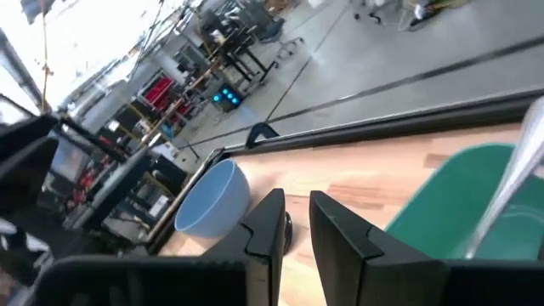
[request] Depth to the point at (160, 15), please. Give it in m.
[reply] 4.295 m, roughly.
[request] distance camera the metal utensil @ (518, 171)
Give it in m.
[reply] Approximately 0.158 m.
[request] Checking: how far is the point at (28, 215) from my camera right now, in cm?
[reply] Depth: 28.1 cm.
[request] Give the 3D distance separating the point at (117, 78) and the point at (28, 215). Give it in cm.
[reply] Roughly 477.5 cm.
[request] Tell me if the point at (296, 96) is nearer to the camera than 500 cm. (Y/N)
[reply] Y
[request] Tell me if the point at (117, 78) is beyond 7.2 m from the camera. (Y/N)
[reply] N
